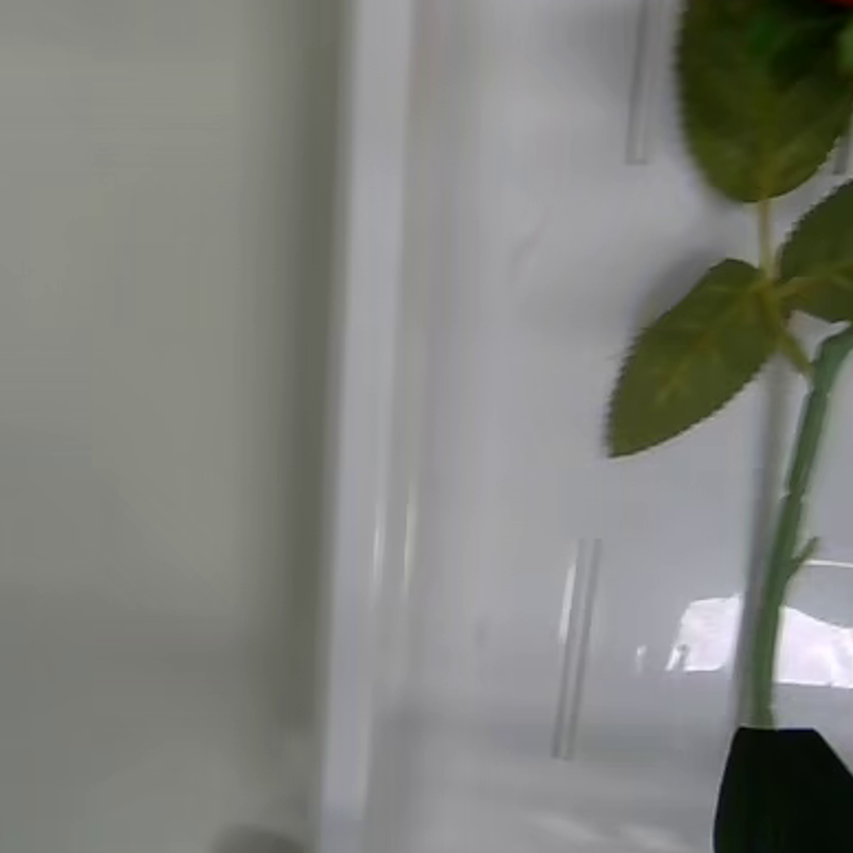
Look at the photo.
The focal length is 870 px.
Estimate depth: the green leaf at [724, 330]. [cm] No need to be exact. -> 22 cm
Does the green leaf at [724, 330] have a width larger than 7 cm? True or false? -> false
